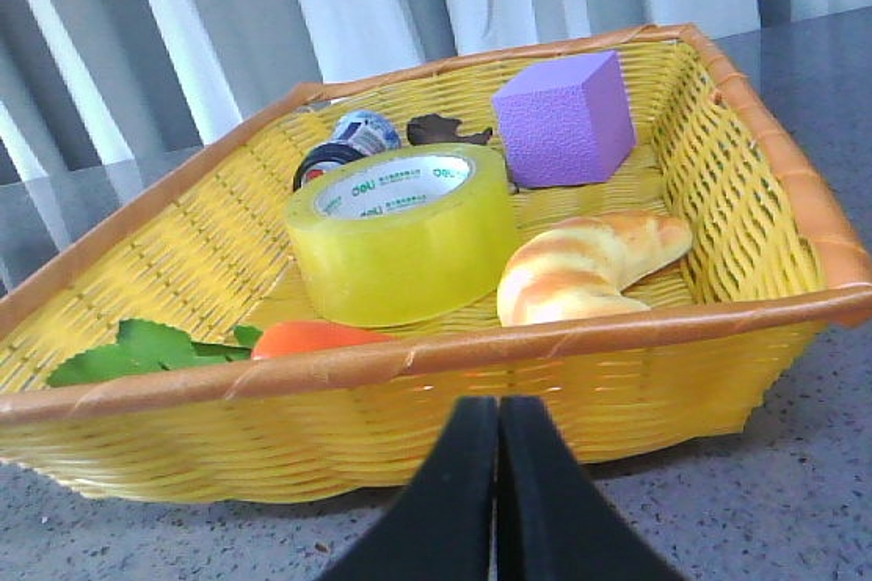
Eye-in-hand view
**Question:** I want the one farther from the camera, the yellow basket or the tape.
**Answer:** It would be the tape.

**Question:** Planning a pinch grasp: is the tape narrower than the 20 centimetres finger gap? Write 1 for yes and 0 for no.
**Answer:** 1

